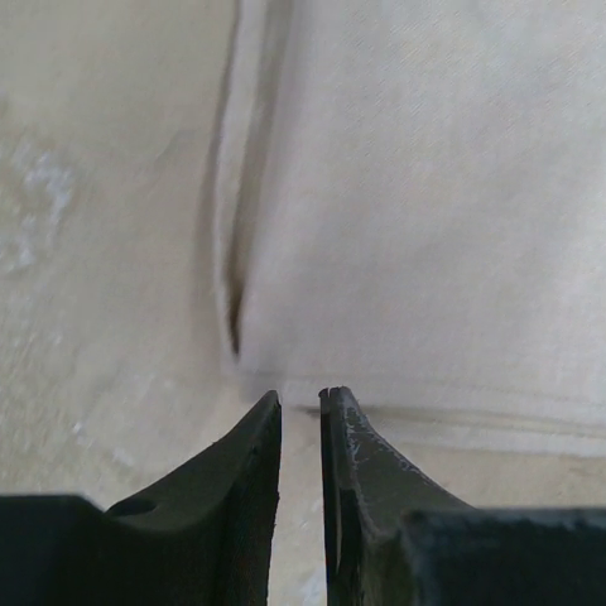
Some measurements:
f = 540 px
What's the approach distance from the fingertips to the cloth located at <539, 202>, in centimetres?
8.6 cm ahead.
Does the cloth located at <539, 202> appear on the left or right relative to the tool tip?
Right, judging by the image.
